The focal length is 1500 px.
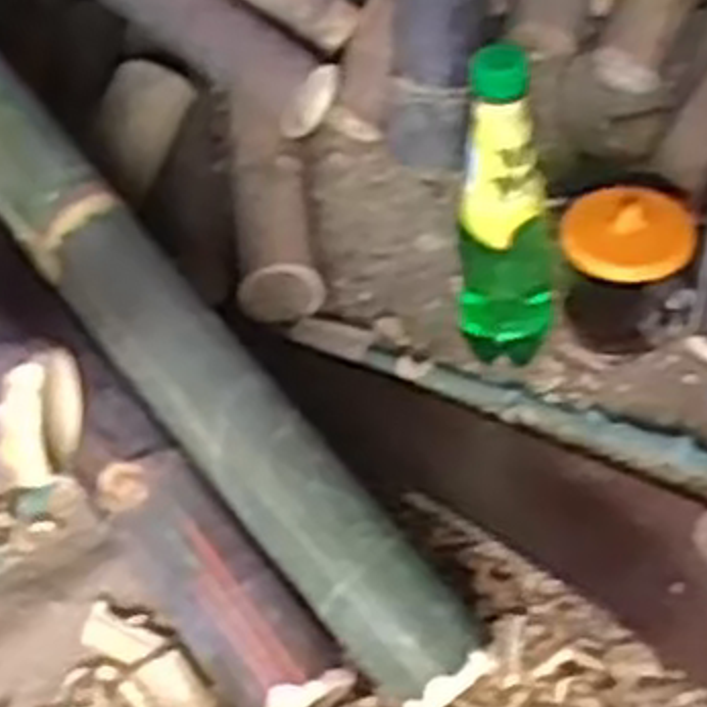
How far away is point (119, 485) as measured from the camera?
0.771 meters

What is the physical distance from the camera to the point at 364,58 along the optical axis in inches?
42.51

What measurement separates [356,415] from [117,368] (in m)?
0.166

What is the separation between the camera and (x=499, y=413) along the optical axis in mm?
917

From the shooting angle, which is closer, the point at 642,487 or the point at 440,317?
the point at 642,487

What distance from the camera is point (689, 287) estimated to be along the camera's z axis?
884 millimetres

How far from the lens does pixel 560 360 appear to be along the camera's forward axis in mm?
938

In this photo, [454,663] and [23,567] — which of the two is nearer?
[454,663]

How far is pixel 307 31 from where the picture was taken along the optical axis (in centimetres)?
108.5

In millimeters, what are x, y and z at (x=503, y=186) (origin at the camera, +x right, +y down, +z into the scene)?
(84, -93, 843)

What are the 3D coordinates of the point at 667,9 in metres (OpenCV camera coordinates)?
(0.231, -0.253, 1.104)

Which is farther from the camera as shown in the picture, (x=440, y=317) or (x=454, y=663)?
(x=440, y=317)

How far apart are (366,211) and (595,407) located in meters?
0.240

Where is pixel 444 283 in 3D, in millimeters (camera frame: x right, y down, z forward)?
(60, -46, 984)

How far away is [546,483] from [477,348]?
112 millimetres

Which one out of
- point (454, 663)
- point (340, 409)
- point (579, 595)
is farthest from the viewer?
point (340, 409)

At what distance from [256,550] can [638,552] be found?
0.701 feet

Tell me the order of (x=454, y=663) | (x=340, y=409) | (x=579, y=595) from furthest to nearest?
(x=340, y=409)
(x=579, y=595)
(x=454, y=663)

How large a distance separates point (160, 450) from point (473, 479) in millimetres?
195

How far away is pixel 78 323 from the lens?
801 mm

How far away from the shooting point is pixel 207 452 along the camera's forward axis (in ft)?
2.563

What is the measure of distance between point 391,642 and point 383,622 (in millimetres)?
11

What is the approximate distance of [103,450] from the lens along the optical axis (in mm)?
774
